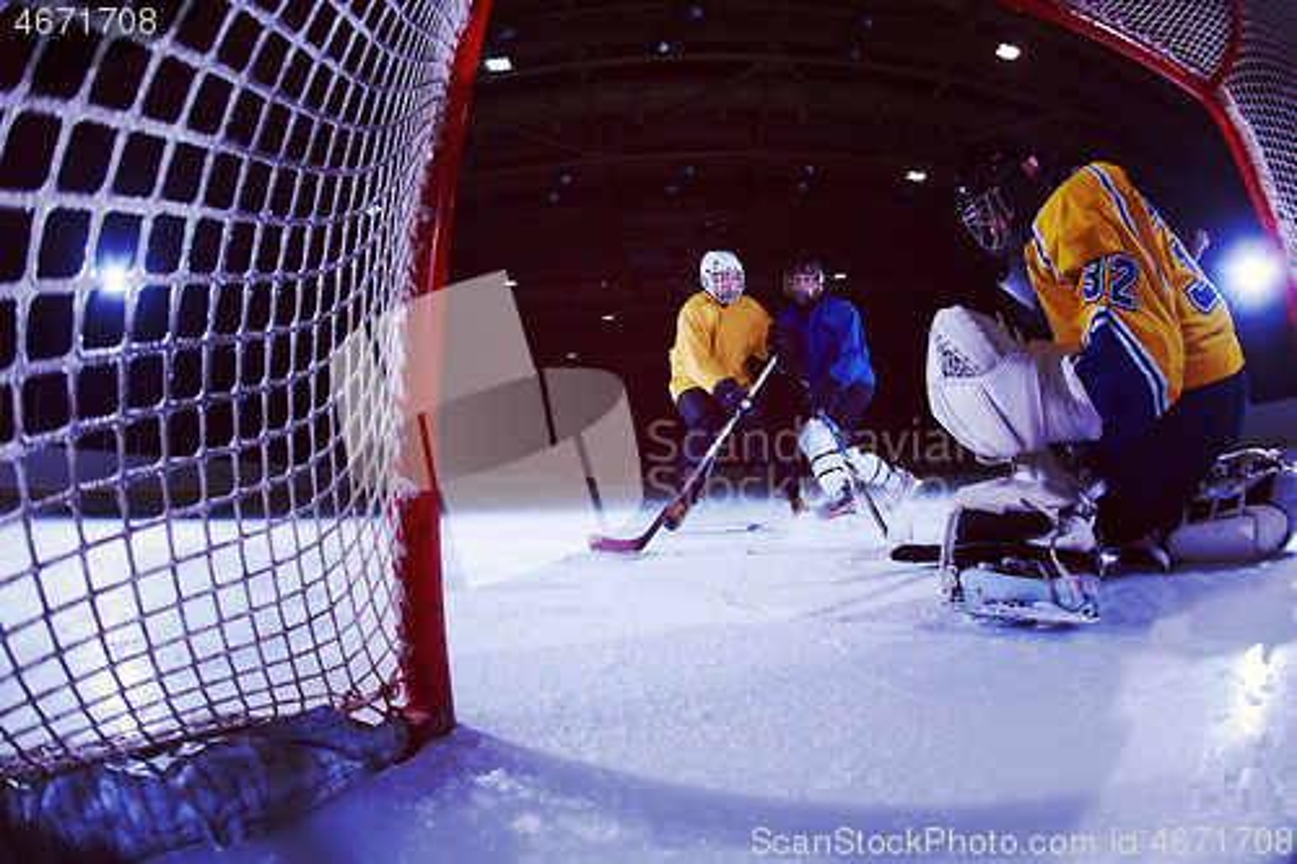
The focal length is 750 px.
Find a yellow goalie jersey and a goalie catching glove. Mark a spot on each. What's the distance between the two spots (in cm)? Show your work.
Yellow goalie jersey: pixel (1127, 302), depth ≈ 150.8 cm
Goalie catching glove: pixel (1005, 387), depth ≈ 152.4 cm
Offset in the image plane ≈ 29.2 cm
Depth offset = 152.4 - 150.8 = 1.6 cm
Distance = sqrt(offset in the image plane^2 + depth offset^2) = sqrt(29.2^2 + 1.6^2) = 29.2 cm
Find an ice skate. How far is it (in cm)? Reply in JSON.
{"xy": [1023, 553], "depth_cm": 154.7}
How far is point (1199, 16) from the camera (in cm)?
193.7
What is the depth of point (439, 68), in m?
1.240
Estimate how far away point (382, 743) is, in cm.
103.0
